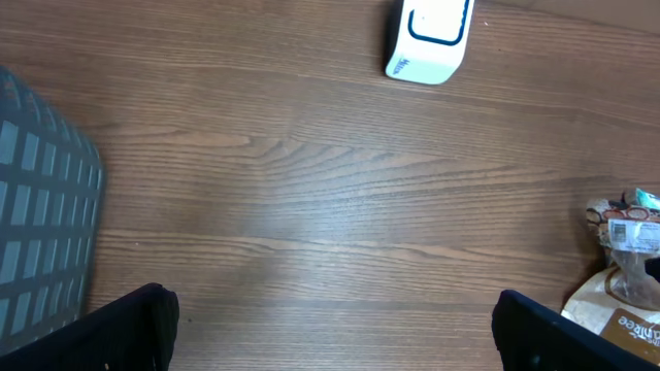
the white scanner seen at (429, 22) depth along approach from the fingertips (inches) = 15.0
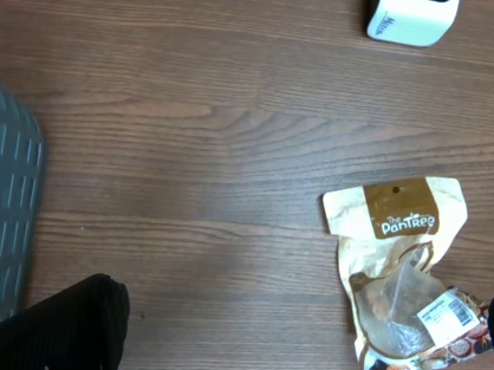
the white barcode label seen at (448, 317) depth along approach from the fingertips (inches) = 7.7
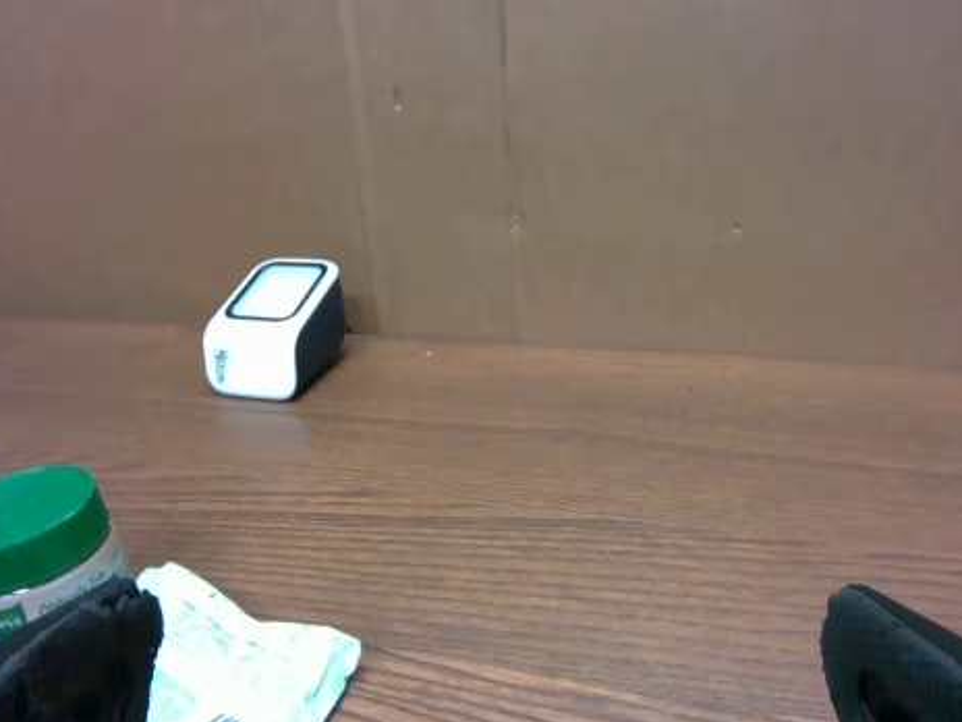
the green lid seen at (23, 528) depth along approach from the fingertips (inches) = 6.2
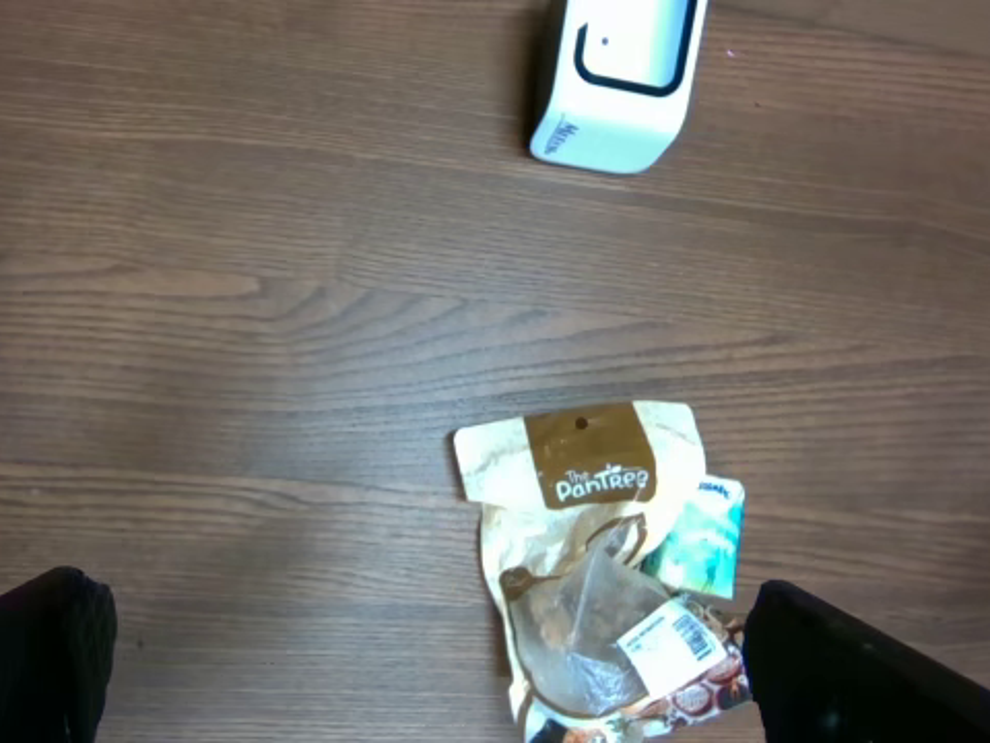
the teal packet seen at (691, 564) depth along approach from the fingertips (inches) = 9.8
